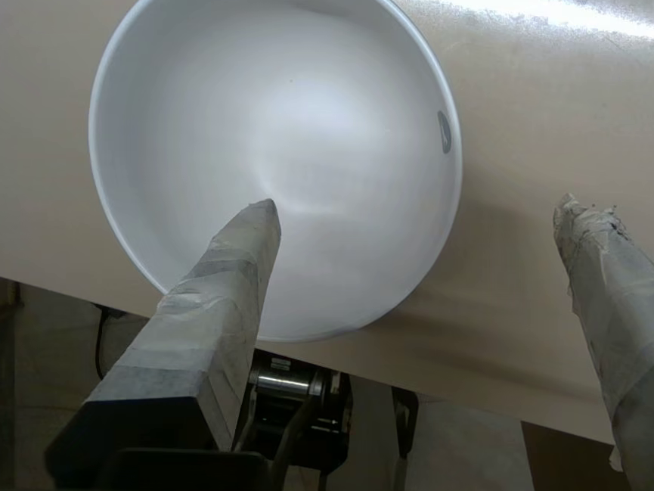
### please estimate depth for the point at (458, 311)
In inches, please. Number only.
8.3

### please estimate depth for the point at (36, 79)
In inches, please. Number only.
8.7

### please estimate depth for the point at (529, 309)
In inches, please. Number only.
8.0

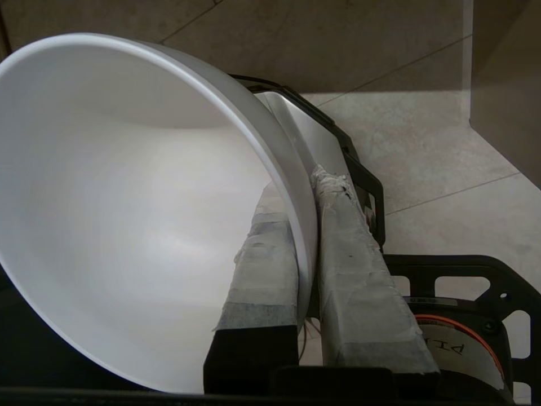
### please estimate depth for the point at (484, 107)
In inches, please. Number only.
26.7

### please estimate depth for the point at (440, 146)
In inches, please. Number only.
34.6

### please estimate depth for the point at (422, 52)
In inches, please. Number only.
32.2

